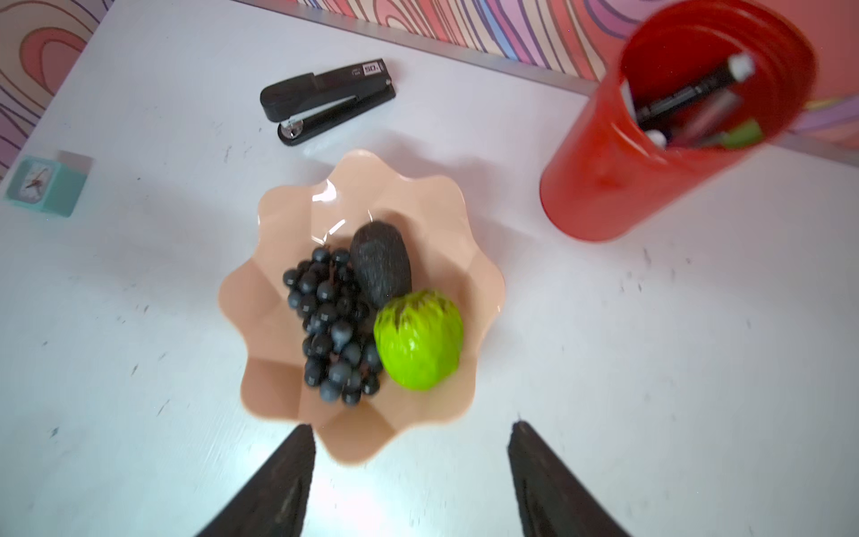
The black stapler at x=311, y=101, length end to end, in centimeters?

Approximately 14 centimeters.

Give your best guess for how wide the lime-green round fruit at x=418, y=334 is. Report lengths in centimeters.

Approximately 7 centimeters.

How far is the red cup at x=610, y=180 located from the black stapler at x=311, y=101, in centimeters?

Approximately 30 centimeters.

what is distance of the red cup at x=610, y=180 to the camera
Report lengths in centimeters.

Approximately 22 centimeters.

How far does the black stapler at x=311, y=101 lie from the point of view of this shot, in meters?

Approximately 0.34 meters.

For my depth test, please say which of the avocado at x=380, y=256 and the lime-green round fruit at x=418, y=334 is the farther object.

The avocado.

